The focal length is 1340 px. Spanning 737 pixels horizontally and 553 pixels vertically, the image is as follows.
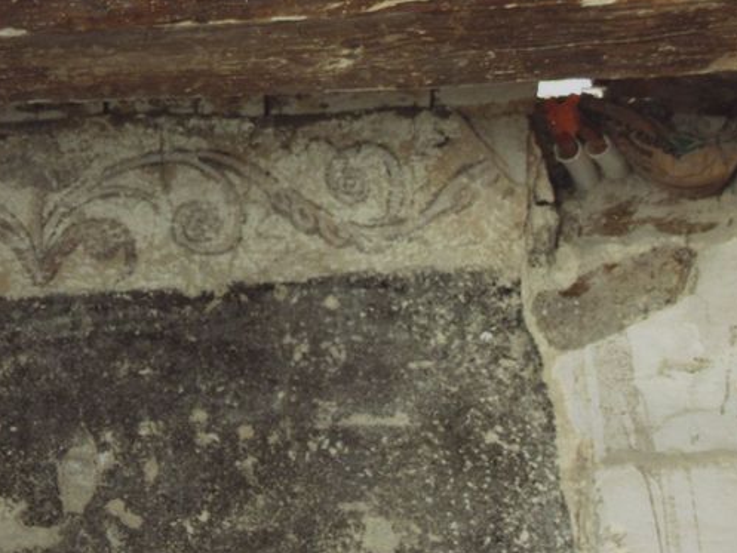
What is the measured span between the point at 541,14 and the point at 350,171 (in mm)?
738

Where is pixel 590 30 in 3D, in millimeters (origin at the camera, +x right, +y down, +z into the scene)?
(251, -280, 1531)

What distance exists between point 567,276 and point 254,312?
1.66ft

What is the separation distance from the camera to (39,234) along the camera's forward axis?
214 centimetres

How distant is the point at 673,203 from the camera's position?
2200 millimetres

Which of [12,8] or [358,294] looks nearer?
[12,8]

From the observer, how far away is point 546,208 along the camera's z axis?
2180 mm

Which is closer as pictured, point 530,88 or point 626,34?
point 626,34

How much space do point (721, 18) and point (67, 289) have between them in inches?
44.3

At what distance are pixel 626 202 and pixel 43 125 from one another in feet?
3.14

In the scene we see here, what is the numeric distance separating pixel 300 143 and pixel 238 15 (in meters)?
0.72

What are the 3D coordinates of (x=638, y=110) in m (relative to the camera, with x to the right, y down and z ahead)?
(0.44, -0.27, 2.20)

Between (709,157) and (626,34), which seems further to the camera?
(709,157)

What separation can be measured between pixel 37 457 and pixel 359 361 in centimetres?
53

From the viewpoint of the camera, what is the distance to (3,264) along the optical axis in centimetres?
214

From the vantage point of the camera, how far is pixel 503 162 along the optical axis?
221cm

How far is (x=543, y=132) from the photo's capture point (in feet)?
7.29

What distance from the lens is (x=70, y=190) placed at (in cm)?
214

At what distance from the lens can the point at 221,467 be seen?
2.10 metres

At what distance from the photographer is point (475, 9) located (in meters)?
1.49

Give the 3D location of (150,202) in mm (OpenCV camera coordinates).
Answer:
(-355, -121, 2156)
